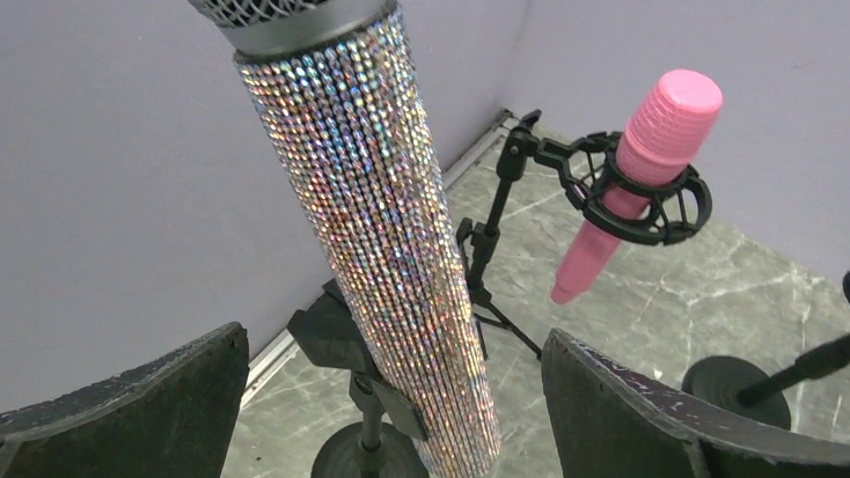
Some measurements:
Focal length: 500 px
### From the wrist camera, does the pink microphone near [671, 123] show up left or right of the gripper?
Easy: right.

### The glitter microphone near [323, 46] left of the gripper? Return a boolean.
true

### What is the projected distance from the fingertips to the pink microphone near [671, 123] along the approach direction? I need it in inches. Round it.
Around 6 in forward.

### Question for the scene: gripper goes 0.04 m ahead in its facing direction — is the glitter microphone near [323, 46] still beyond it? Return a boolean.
false

